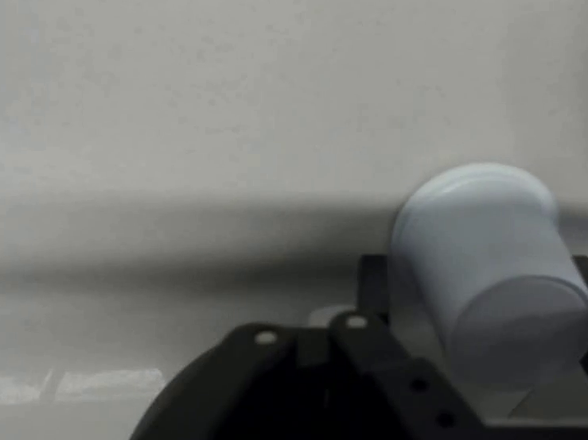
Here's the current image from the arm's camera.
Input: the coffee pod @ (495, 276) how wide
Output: approx. 1.6 inches
